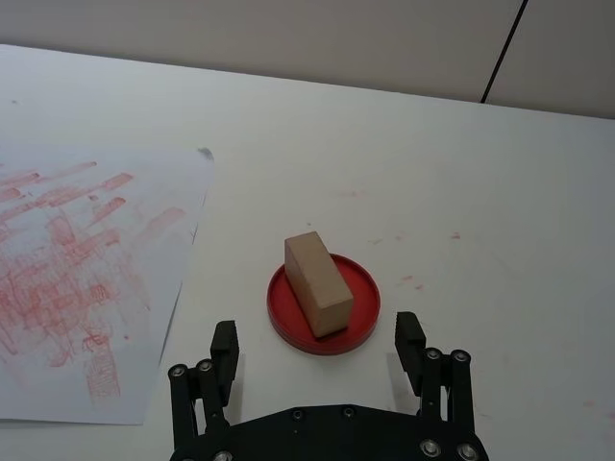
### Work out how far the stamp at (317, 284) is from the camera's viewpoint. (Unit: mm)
It's about 192 millimeters away.

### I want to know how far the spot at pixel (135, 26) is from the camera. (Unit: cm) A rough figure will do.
The camera is 41 centimeters from the spot at pixel (135, 26).

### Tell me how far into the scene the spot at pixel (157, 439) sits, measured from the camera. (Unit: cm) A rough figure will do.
17 centimeters, roughly.

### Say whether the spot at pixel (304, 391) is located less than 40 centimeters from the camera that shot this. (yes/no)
Yes.

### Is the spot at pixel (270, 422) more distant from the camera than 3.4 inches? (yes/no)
Yes.

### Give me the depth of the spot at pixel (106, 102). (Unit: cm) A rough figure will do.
Around 35 centimeters.

